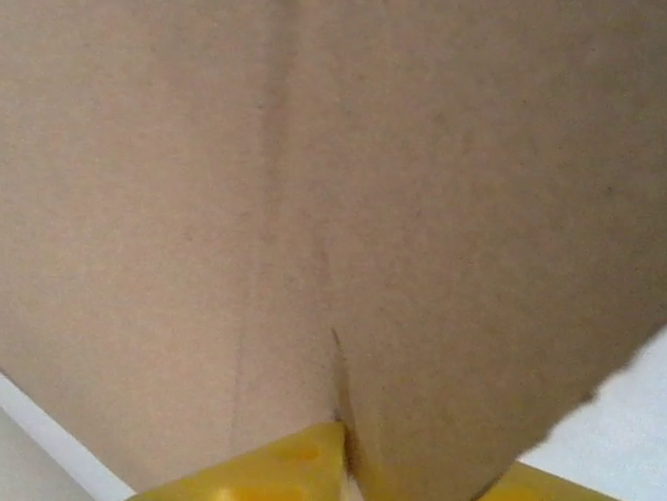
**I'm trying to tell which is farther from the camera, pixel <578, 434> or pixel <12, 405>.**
pixel <12, 405>

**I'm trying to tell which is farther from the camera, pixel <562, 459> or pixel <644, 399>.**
pixel <562, 459>

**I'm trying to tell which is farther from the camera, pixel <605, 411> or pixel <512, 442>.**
pixel <605, 411>

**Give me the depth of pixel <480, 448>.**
approx. 0.069 metres

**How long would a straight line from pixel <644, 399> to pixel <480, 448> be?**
approx. 0.085 metres

